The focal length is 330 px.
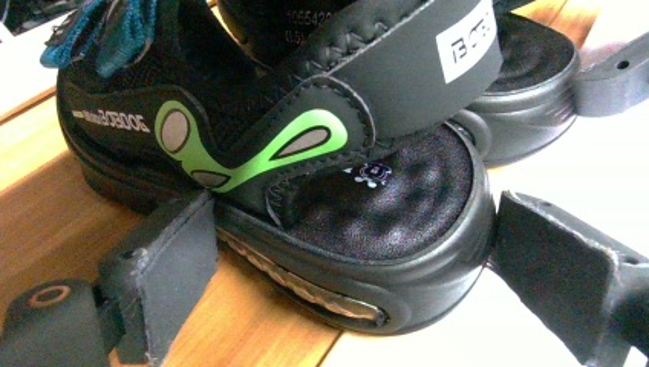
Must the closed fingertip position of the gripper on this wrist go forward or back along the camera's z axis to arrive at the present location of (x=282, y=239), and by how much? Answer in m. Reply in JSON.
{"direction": "back", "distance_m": 0.021}

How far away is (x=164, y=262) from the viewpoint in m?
0.066

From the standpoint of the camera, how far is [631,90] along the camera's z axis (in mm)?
111

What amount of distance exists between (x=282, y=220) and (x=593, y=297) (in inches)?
2.84

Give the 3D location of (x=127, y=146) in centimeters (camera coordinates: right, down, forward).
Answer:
(-6.5, -1.2, 10.9)

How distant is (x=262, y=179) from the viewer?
8.8 cm

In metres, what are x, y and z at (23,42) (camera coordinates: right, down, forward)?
(-0.194, -0.091, 0.213)

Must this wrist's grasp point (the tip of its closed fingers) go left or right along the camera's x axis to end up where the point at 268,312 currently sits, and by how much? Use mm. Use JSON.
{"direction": "left", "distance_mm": 28}

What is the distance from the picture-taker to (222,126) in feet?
0.275

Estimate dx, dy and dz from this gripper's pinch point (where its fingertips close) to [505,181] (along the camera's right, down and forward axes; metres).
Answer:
(0.067, -0.009, 0.025)

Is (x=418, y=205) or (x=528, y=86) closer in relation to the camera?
(x=418, y=205)

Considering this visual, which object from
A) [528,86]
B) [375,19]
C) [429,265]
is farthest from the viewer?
[528,86]

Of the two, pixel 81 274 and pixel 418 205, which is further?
pixel 81 274

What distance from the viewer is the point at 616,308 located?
0.061m

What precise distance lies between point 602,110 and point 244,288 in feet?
0.474

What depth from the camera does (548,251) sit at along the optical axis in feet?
0.243

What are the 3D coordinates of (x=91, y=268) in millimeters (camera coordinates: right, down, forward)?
(-86, 31, 121)

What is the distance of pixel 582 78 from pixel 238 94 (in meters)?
0.119

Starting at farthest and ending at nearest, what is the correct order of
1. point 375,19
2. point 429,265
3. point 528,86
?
1. point 528,86
2. point 429,265
3. point 375,19

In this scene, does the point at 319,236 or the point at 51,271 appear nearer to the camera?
the point at 319,236

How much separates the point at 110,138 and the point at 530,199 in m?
0.128

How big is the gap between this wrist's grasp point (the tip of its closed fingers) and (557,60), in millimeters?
94

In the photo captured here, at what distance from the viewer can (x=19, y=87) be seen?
0.595ft

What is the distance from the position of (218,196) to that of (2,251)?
0.343ft

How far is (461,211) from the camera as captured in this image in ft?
0.298

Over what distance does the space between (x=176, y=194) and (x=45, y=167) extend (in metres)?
0.090

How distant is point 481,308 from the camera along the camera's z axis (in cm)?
11.1
